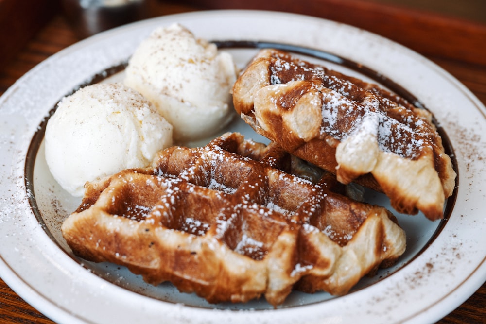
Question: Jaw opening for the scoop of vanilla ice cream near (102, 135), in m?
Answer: 0.052 meters

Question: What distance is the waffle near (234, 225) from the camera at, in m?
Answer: Estimated at 0.256 meters.

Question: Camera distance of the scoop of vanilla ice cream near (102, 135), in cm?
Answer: The camera is 29.6 centimeters from the scoop of vanilla ice cream near (102, 135).

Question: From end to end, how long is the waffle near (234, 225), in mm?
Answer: I make the waffle near (234, 225) about 127 millimeters.

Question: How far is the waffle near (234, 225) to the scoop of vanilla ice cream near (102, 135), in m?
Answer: Around 0.078 meters.

